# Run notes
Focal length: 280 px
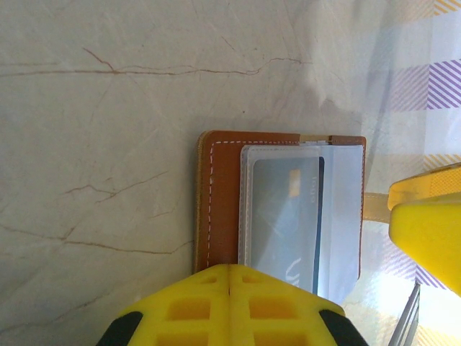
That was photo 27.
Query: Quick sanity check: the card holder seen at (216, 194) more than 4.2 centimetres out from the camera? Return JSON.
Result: {"result": true}
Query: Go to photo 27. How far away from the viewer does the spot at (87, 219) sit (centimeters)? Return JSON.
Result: {"result_cm": 6.4}
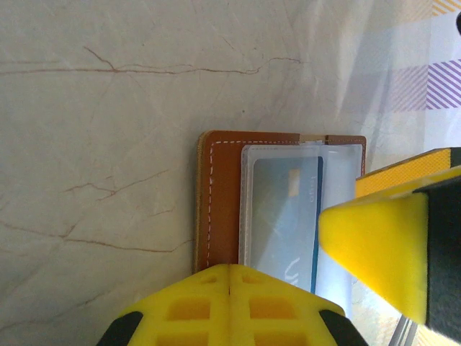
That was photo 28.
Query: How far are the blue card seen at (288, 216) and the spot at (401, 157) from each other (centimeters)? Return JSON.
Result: {"result_cm": 30.3}
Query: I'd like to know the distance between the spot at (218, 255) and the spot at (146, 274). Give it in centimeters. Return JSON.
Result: {"result_cm": 2.3}
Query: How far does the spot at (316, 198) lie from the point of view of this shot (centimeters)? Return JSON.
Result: {"result_cm": 12.9}
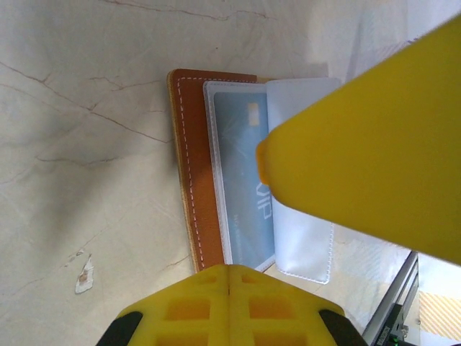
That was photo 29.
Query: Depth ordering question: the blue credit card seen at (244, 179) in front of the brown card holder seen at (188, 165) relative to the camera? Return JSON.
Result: {"result": false}
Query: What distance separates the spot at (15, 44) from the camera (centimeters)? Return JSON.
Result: {"result_cm": 7.5}
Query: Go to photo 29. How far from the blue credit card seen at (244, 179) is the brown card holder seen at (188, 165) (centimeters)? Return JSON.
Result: {"result_cm": 3.1}
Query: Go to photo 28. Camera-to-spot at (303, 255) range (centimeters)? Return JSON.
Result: {"result_cm": 12.4}
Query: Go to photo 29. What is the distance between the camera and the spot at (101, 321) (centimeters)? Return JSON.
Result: {"result_cm": 9.2}
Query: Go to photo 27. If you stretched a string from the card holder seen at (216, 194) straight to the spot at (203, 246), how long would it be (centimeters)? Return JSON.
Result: {"result_cm": 1.6}
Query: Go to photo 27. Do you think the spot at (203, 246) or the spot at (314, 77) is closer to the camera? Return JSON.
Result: {"result": "spot at (203, 246)"}
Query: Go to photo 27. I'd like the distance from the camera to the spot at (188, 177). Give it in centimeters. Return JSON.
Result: {"result_cm": 8.6}
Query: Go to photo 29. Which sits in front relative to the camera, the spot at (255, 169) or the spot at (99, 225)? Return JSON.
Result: {"result": "spot at (99, 225)"}
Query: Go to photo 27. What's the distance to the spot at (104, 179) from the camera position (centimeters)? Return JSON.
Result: {"result_cm": 6.6}
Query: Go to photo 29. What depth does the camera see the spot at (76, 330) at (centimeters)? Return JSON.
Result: {"result_cm": 8.7}
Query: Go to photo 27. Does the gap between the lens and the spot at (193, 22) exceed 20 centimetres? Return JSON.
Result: {"result": false}
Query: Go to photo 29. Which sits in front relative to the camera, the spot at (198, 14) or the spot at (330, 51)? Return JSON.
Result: {"result": "spot at (198, 14)"}
